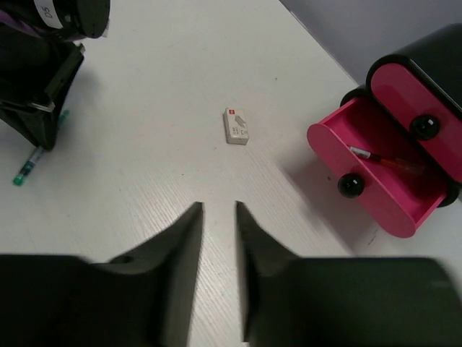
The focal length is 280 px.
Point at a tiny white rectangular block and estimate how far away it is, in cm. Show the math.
Position in the image: (236, 126)
Edges: (225, 127), (247, 125)
Size in pixels = sqrt((247 - 225)^2 + (127 - 125)^2) = 22 px
Real size: about 3.3 cm
Depth = focal length * real size / size in pixels = 280 * 3.3 / 22 = 42.0 cm
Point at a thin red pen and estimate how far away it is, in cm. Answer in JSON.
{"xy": [381, 159], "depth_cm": 38.7}
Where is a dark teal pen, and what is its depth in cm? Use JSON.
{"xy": [27, 167], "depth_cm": 32.7}
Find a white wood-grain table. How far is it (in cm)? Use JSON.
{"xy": [144, 194], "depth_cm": 35.7}
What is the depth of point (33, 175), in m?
0.33
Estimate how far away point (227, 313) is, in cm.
32.2
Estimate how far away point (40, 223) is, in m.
0.31
